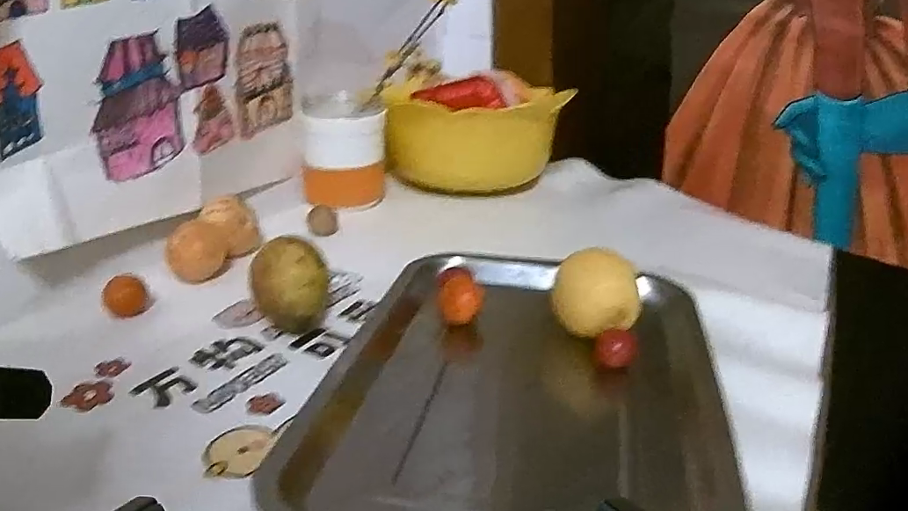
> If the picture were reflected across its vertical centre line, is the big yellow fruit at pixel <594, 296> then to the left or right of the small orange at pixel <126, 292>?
left
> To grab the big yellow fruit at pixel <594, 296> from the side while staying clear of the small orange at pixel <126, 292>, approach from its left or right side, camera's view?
right
